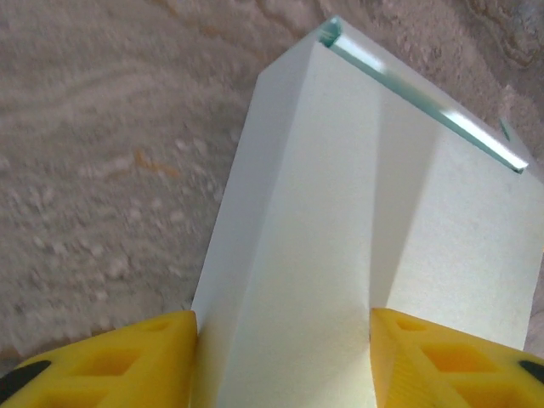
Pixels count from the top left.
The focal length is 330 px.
**am i right that the surface at column 507, row 30 is further from camera than the surface at column 392, row 133
(yes/no)**
yes

**Is the surface at column 460, row 75 further away from the camera than the surface at column 12, row 150? (yes/no)**
yes

**How far into the scene is the surface at column 165, row 388, counting from the camera (cm)? Number only.**
7.0

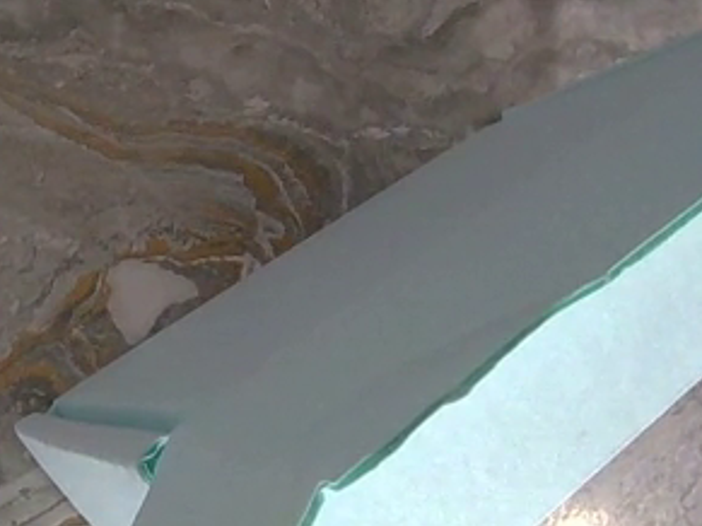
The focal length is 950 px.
**Is the surface at column 30, row 491 further away from the camera than the surface at column 401, row 143? (yes/no)**
no

**How far into the scene is the surface at column 63, row 285, counting from the camera (cm)? Number only.**
21.3

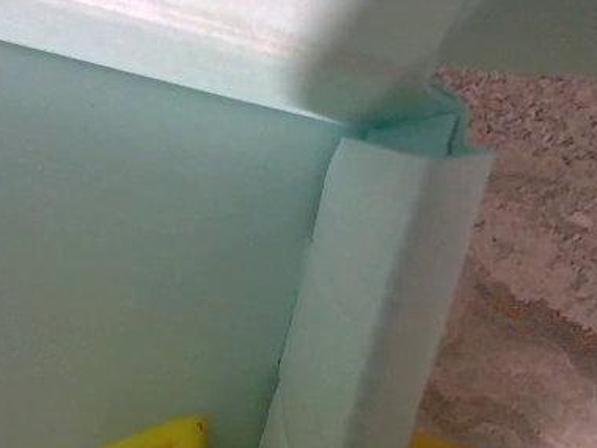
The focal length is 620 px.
**Is the surface at column 332, row 349 further away from the camera than the surface at column 49, row 409? (yes/no)**
no

**How far into the scene is the surface at column 91, row 190, counting from the camera (cm)? Number only.**
8.6

